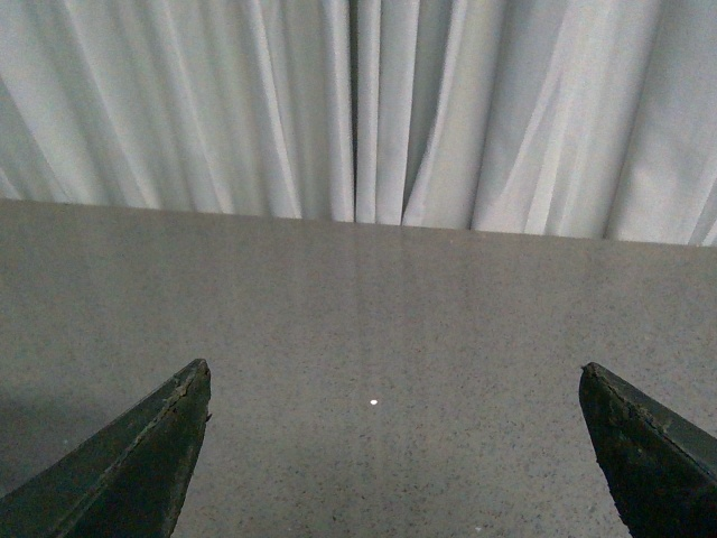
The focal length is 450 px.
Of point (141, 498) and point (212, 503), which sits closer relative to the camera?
point (141, 498)

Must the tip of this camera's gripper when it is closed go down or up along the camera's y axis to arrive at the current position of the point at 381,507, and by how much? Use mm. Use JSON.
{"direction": "down", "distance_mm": 139}

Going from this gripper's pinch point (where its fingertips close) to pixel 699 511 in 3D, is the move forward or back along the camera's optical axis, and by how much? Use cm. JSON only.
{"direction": "back", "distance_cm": 3.2}

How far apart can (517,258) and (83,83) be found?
689 mm

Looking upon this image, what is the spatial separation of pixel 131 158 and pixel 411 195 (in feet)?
1.52

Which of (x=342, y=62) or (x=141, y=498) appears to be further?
(x=342, y=62)

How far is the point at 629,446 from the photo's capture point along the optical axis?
82 mm

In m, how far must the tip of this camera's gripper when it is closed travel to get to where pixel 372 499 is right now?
0.25

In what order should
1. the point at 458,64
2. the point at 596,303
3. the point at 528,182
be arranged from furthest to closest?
the point at 528,182 > the point at 458,64 > the point at 596,303

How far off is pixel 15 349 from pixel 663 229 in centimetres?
77.8

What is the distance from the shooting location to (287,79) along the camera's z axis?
610 mm

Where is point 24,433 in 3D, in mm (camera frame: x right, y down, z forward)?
(-280, 133, 370)

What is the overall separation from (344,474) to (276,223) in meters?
0.46

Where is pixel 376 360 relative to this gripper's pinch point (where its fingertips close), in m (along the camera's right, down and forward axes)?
(0.010, 0.061, 0.334)

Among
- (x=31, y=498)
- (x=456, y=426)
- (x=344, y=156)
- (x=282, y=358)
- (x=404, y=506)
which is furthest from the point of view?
(x=344, y=156)

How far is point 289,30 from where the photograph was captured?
1.891 ft

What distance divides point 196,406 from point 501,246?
1.895ft

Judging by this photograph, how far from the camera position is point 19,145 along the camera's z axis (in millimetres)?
755

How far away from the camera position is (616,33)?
1.606 ft

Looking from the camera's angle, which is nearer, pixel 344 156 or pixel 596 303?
pixel 596 303

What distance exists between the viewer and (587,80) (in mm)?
511

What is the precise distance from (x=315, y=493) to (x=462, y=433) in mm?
125

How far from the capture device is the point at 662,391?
385 mm

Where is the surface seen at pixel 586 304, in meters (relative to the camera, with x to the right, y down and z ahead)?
(0.254, 0.033, 0.496)

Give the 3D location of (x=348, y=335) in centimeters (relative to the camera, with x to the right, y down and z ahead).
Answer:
(-1.0, 6.4, 46.8)

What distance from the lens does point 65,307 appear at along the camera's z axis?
20.66 inches

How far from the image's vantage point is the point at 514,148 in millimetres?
555
